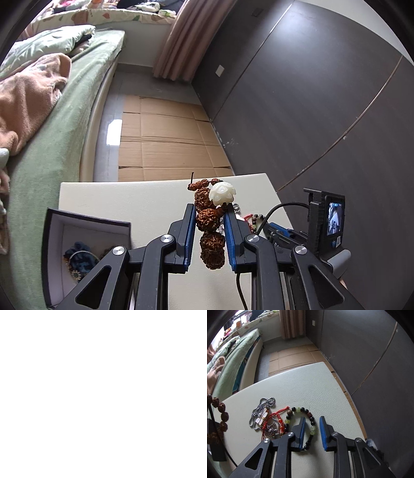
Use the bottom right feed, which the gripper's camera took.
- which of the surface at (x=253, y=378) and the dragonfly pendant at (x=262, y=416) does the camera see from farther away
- The surface at (x=253, y=378).
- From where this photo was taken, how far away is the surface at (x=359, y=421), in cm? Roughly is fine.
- Approximately 54cm.
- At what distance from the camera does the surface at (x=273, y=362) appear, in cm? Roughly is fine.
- Approximately 83cm.
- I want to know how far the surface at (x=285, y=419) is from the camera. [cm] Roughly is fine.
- Approximately 12cm.
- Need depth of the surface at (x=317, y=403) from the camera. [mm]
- Approximately 138mm.
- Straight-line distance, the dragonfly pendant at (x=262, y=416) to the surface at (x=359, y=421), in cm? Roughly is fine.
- Approximately 65cm.
